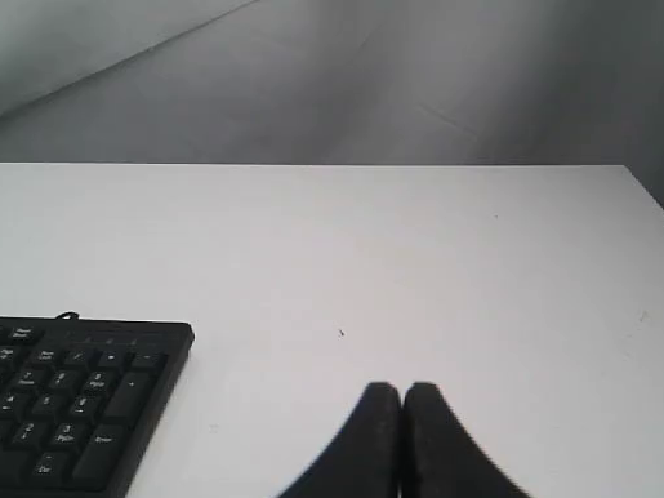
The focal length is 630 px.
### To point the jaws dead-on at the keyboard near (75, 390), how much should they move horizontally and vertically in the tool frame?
Left by 16.9 cm and down by 9.9 cm.

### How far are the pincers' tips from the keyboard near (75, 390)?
28.2 cm.

